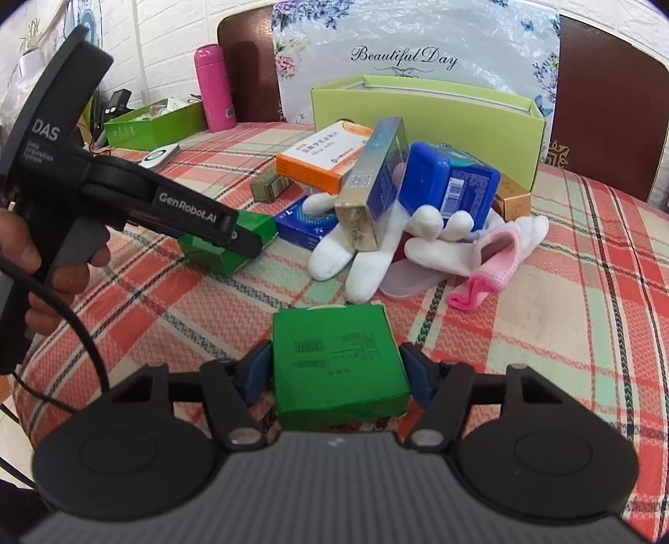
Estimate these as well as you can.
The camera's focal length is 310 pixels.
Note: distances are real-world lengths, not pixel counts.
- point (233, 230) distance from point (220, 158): 0.327m
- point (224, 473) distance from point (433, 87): 0.503m
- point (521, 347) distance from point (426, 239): 0.093m
